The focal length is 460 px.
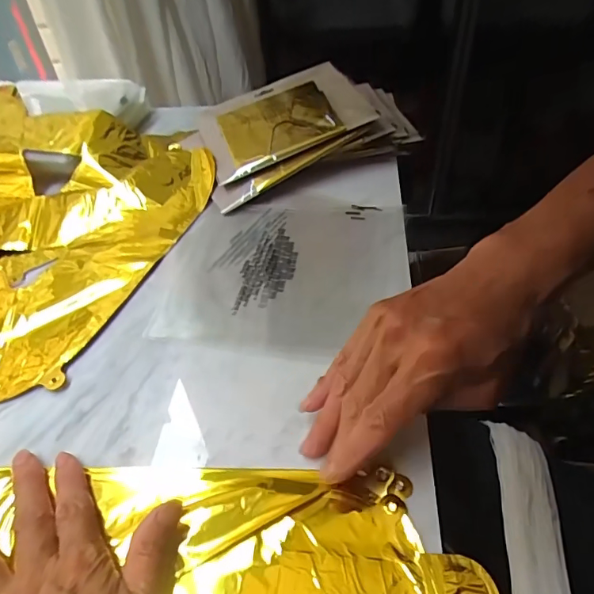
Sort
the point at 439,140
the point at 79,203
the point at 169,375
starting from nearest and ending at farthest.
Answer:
the point at 169,375 < the point at 79,203 < the point at 439,140

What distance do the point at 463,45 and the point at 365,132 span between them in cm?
62.1

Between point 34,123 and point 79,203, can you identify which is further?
point 34,123

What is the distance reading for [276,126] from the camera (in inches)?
21.82

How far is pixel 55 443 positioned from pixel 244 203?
30.9cm

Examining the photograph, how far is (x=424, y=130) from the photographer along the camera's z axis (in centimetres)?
120.2

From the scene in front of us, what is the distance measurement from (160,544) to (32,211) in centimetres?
42.3

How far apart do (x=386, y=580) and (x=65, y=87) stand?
2.597 feet

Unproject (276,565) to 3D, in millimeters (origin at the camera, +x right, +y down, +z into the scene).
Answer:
(-11, 149, 247)

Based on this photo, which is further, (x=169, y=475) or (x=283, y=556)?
(x=169, y=475)

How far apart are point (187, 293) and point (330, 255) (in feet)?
0.466

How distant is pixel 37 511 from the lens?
10.38 inches

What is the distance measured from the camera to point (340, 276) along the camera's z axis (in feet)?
1.428

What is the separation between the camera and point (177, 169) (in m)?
0.564

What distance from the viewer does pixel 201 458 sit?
0.298m

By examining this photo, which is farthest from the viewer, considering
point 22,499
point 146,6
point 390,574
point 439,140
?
point 439,140

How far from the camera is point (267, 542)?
25.7cm

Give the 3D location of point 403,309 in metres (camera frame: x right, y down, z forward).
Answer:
(0.060, 0.007, 0.262)

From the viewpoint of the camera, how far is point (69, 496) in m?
0.268

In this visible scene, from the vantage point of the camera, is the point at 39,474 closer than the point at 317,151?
Yes

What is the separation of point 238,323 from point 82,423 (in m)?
0.142

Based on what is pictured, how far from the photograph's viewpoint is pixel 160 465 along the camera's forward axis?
294 mm

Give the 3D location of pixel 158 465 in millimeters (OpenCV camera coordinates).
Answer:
(-91, 111, 294)
